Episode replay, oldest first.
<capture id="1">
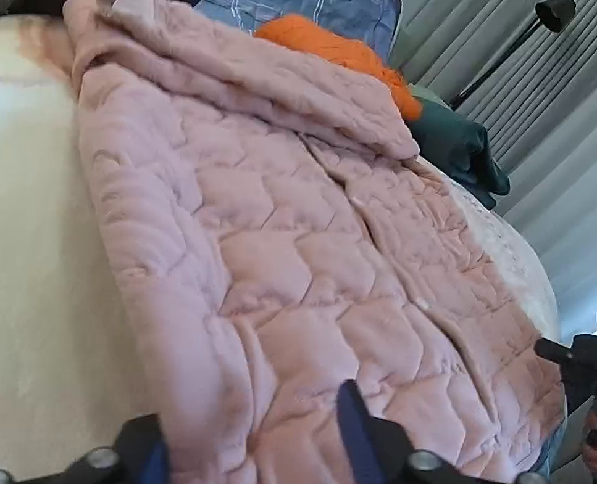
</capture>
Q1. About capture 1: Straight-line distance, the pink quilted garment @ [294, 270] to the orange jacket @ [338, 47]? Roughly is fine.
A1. Roughly 62 cm.

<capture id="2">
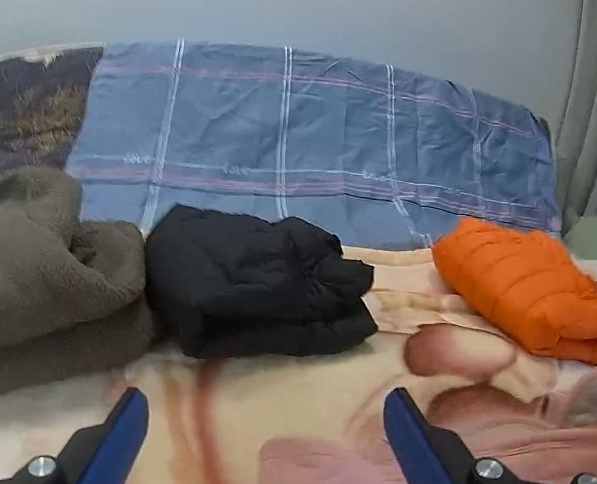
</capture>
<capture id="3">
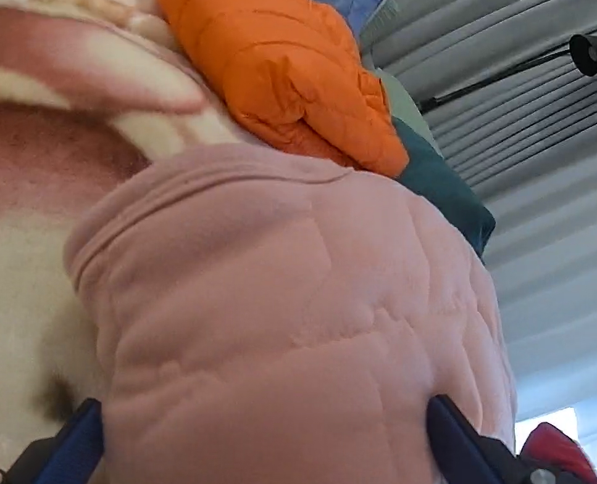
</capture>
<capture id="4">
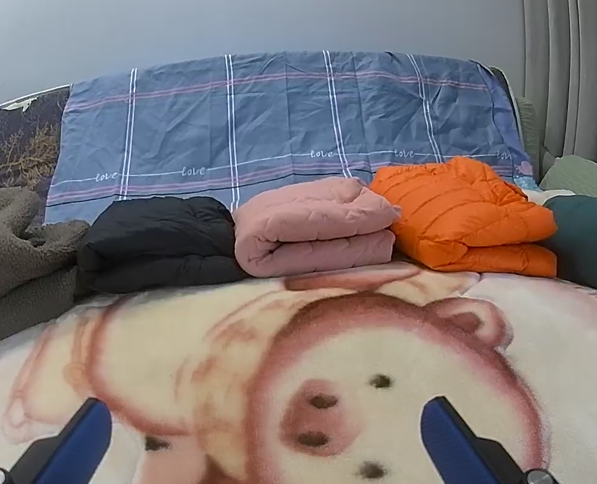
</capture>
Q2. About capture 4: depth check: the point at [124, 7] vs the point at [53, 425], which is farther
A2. The point at [124, 7] is farther.

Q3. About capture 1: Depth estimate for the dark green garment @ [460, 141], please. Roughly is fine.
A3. Roughly 66 cm.

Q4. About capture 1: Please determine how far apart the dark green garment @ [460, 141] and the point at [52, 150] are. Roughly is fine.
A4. ~67 cm

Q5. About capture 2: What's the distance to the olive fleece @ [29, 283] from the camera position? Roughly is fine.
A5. 28 cm or so.

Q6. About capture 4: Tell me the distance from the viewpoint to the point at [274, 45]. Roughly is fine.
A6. Maybe 121 cm.

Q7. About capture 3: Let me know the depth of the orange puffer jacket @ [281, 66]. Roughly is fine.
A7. 25 cm.

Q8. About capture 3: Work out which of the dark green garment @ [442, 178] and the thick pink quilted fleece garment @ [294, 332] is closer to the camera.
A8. Going with the thick pink quilted fleece garment.

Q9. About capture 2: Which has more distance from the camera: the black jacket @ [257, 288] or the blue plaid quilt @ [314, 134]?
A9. The blue plaid quilt, it's more distant.

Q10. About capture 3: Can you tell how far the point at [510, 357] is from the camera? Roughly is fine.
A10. About 104 cm from the camera.

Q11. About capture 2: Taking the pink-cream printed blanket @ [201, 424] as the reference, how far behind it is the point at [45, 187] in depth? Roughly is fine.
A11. My estimate is 13 cm.

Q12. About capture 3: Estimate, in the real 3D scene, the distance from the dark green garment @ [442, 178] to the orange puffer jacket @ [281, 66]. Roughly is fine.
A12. I'd say 26 cm.

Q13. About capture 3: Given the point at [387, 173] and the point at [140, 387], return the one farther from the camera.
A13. That's the point at [387, 173].

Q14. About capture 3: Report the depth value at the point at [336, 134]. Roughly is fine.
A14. The point at [336, 134] sits about 30 cm away.

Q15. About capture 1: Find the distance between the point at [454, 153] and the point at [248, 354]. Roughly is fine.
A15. It comes to 65 cm.

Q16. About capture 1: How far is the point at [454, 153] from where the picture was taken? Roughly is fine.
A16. It's about 67 cm away.

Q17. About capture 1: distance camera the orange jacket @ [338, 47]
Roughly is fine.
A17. About 67 cm from the camera.

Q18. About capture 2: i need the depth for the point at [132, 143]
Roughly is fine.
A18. I'd say 90 cm.

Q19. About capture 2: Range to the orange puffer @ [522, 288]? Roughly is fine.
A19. Around 49 cm.

